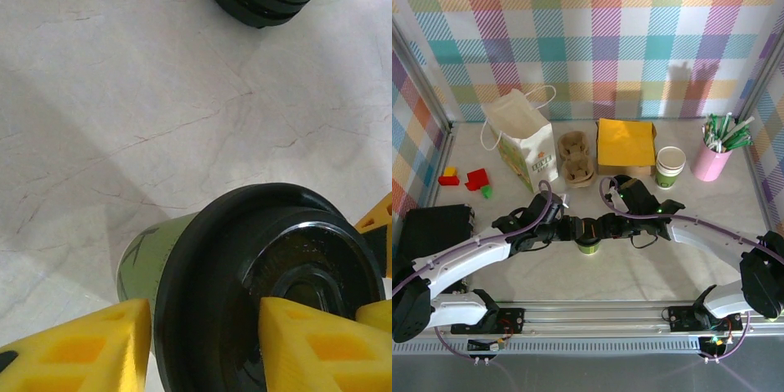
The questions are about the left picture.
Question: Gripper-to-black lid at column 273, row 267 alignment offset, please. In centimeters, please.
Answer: 2.0 centimeters right, 1.2 centimeters up.

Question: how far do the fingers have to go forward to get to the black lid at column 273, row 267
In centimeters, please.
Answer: ~0.7 centimeters.

